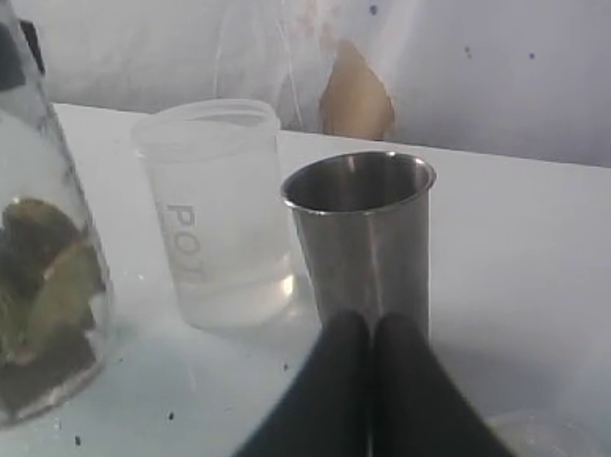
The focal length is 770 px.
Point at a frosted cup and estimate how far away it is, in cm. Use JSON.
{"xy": [209, 153], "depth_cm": 49.2}
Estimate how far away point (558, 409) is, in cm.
42.7
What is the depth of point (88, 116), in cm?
114.8
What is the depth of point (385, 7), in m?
0.892
